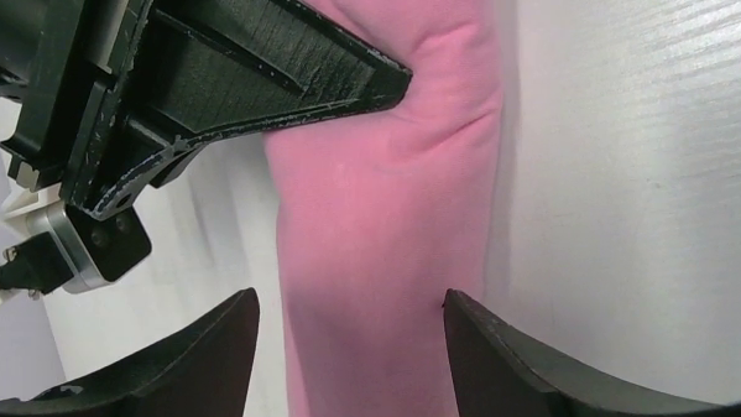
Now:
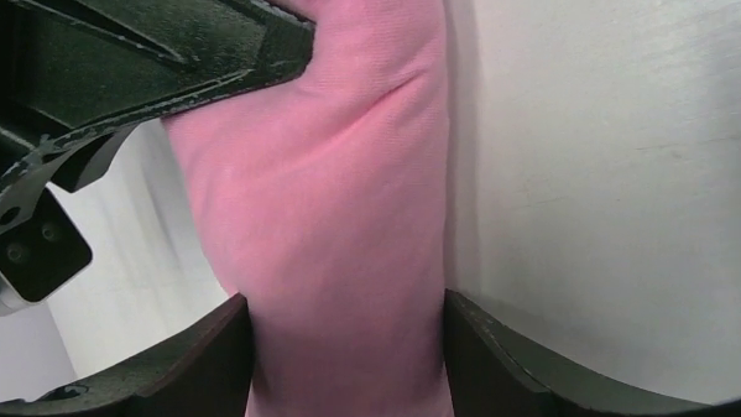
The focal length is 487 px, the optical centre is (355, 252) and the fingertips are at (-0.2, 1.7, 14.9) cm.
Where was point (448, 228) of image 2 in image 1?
[485, 235]
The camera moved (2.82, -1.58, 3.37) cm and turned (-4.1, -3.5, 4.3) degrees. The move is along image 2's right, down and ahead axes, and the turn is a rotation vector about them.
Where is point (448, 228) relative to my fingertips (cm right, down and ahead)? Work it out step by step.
Match in image 1: (485, 235)
Lens distortion: small
Without the rotation = (485, 235) rotated by (4.1, 3.5, -4.3) degrees = (515, 188)
Disparity in x = 515 − 448 = 67 px
Pixels from centre = 515 − 355 = 160 px
Depth = (focal length × move right − pixels from centre × move ahead) ÷ disparity = (487 × 2.82 − 160 × 3.37) ÷ 67 = (1373.34 − 539.2) ÷ 67 = 834.14 ÷ 67 = 12.4 cm
Right of the camera = (x − centre x) × depth ÷ focal length = (448 − 355) × 12.4 ÷ 487 = 2.4 cm
Down from the camera = (y − centre y) × depth ÷ focal length = (228 − 252) × 12.4 ÷ 487 = -0.6 cm
Offset = (right, down, depth) − fingertips = (2.4, -0.6, 12.4) − (-0.2, 1.7, 14.9) = (2.6, -2.3, -2.5) cm
Is that point where the fingertips would close? no
